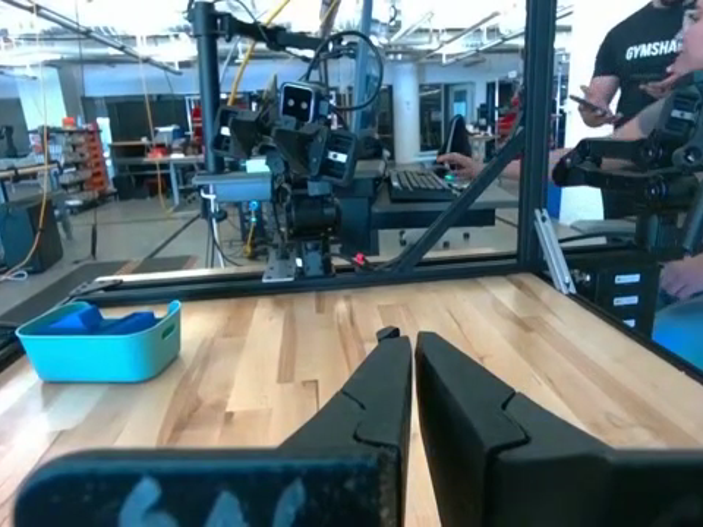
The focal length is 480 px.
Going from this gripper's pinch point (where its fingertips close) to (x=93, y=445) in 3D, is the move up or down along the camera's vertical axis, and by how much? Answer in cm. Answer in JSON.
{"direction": "down", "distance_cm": 11.6}

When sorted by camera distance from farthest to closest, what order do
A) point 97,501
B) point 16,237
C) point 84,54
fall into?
1. point 84,54
2. point 16,237
3. point 97,501

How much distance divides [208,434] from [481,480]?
334mm

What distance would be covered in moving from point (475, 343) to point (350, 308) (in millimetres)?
154

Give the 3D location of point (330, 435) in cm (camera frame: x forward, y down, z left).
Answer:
(6.1, 2.2, 0.3)

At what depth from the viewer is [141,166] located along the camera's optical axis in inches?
157.66

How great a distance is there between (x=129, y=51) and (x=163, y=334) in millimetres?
3961

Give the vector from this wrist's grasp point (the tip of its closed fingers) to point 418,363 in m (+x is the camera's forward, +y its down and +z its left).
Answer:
(-0.018, -0.001, 0.002)

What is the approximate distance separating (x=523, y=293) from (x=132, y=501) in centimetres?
56.6

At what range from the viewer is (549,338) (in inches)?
18.04

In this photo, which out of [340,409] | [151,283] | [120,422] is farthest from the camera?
[151,283]

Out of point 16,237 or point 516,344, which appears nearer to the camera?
point 516,344

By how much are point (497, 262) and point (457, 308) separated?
16.1 cm

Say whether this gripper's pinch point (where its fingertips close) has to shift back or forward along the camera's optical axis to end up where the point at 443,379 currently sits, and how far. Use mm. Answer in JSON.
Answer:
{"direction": "back", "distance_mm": 29}

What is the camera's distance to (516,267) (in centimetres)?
65.4

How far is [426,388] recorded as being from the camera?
0.285 feet

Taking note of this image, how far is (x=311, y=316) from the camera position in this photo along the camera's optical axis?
21.10 inches

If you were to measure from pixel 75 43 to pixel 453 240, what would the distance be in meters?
4.119

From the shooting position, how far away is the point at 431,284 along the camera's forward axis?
0.603 metres

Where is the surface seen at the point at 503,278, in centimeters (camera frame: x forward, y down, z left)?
(60.2, 2.0, -19.5)

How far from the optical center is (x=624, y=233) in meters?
0.775

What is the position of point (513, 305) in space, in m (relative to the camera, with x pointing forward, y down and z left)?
(0.532, 0.048, -0.184)

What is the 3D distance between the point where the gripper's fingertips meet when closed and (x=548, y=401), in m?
0.310

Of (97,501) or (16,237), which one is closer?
(97,501)

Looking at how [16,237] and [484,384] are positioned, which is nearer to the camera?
[484,384]

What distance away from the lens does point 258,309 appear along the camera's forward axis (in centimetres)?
56.0

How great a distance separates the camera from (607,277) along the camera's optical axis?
2.525ft
